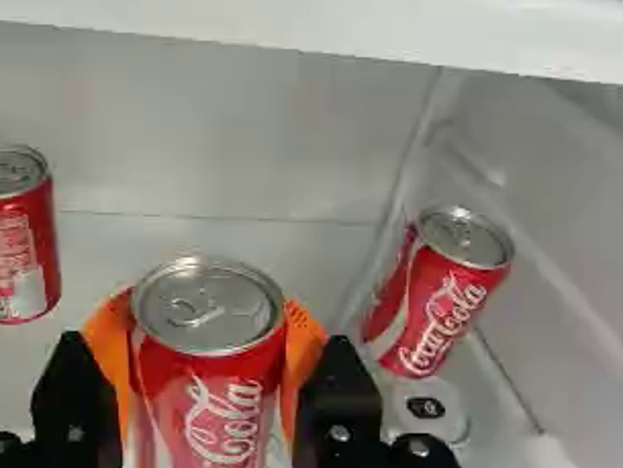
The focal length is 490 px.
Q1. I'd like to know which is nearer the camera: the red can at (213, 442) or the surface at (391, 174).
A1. The red can at (213, 442)

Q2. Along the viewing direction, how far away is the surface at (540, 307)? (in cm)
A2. 33.7 cm

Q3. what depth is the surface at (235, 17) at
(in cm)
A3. 9.0 cm

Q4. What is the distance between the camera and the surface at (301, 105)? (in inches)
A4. 15.7 in

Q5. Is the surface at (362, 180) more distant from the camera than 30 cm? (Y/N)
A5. Y

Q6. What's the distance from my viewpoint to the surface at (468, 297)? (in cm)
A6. 28.9 cm

